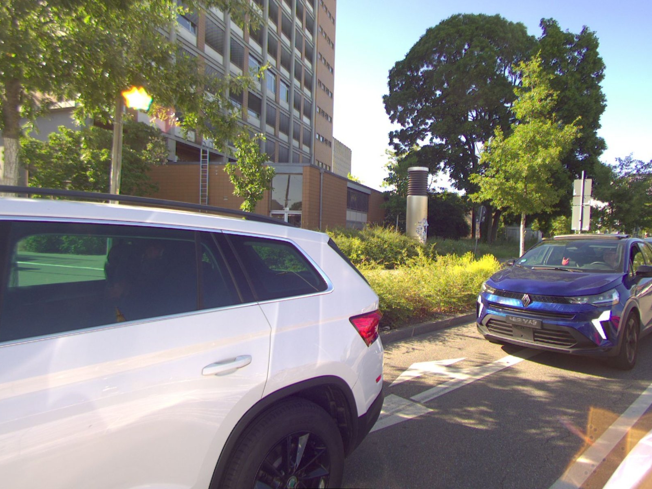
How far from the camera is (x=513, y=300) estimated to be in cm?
506

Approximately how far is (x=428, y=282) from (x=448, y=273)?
57.5 inches

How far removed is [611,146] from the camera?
2958 cm

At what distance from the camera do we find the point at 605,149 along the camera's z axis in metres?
28.6

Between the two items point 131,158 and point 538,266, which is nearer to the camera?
point 538,266

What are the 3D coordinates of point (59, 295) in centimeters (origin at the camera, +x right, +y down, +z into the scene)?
(-170, 31, 260)

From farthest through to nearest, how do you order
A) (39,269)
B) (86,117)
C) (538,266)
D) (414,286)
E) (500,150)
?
(500,150) > (414,286) > (538,266) > (86,117) > (39,269)

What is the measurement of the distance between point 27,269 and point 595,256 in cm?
821

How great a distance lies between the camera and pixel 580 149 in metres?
28.9

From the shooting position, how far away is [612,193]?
18498mm

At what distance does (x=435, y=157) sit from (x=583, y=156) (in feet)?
39.2

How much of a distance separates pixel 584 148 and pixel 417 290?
2896 cm

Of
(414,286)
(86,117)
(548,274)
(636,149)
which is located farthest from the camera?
(636,149)

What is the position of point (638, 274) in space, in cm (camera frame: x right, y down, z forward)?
(410, 38, 527)

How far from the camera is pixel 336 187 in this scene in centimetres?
2683

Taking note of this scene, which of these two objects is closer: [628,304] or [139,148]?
[628,304]

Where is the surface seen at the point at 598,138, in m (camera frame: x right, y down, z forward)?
(19.41, -7.28, 28.55)

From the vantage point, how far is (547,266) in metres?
5.63

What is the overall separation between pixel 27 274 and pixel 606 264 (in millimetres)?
7134

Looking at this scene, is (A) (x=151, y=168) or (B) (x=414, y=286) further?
(A) (x=151, y=168)

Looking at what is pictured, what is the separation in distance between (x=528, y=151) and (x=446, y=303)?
5857 millimetres

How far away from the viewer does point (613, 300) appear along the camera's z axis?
463 cm

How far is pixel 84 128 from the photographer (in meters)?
4.72
